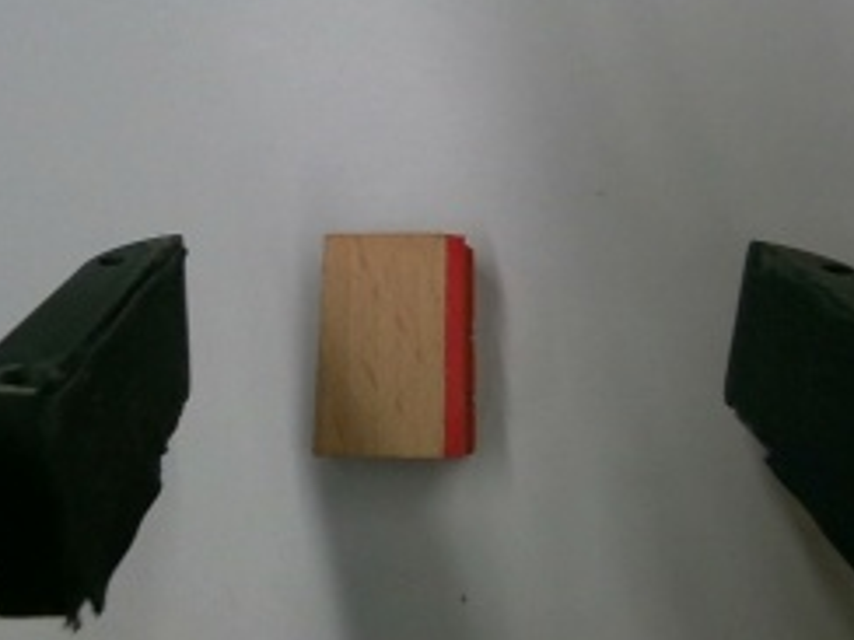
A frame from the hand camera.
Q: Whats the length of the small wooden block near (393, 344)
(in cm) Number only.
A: 3.5
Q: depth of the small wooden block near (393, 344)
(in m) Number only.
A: 0.120
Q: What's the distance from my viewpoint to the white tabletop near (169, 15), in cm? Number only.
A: 15.8
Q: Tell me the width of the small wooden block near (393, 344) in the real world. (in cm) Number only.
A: 2.4
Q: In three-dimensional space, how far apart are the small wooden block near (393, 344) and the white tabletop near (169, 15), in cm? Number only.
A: 8.6
